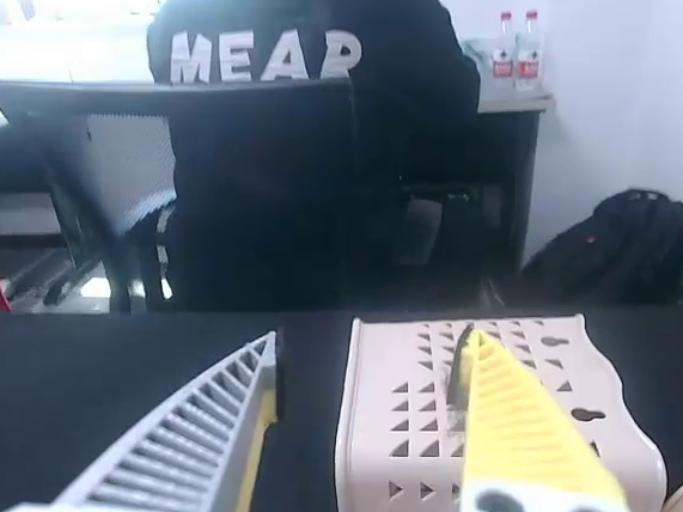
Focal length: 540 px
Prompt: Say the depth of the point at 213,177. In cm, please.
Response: ~67.7 cm

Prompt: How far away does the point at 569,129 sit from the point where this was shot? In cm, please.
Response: ~127.1 cm

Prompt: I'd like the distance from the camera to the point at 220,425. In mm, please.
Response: ~87 mm

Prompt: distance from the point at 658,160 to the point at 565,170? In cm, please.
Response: ~29.4 cm

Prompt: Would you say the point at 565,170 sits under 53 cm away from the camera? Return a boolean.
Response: False

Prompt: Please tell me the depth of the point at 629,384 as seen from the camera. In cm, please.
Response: ~43.3 cm

